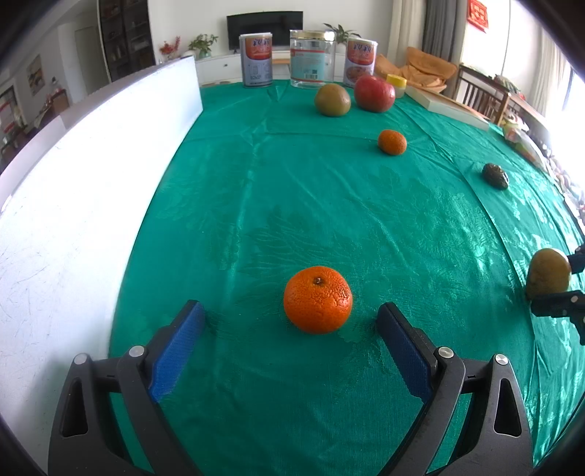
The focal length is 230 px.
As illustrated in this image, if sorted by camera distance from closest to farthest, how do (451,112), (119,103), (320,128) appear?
(119,103), (320,128), (451,112)

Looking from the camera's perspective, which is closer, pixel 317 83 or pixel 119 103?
pixel 119 103

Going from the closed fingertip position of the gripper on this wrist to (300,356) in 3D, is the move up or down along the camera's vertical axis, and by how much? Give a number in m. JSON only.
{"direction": "down", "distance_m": 0.021}

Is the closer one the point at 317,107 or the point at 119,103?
the point at 119,103

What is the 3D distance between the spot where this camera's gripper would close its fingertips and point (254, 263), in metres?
0.031

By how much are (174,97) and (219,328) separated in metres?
0.249

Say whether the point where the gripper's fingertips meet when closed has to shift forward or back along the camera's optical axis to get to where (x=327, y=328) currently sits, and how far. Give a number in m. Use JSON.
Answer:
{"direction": "back", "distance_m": 0.035}

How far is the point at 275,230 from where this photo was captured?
14.9cm

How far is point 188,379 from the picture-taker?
0.299 ft

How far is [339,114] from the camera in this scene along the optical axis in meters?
0.262

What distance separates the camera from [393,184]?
0.182m

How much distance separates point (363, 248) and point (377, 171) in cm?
9.4

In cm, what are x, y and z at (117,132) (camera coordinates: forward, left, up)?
(11.1, 12.2, 7.8)

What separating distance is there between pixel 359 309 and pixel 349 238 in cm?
4.9

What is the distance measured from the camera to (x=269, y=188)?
0.175 m

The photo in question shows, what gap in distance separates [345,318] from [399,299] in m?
0.044

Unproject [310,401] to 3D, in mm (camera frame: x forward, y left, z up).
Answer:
(87, -10, -75)

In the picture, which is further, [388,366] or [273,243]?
[273,243]

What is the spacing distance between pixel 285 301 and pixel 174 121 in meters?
0.234

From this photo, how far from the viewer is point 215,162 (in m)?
0.201

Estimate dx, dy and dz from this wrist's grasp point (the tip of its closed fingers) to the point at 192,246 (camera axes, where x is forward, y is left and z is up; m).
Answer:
(0.011, 0.065, 0.032)

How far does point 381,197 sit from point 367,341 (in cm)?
11.4

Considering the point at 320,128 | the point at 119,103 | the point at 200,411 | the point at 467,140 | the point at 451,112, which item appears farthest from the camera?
the point at 451,112

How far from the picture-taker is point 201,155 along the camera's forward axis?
21.1 cm

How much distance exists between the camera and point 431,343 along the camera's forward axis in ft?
0.235

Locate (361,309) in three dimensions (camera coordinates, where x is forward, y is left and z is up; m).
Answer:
(0.116, -0.040, -0.037)

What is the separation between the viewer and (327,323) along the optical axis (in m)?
0.094
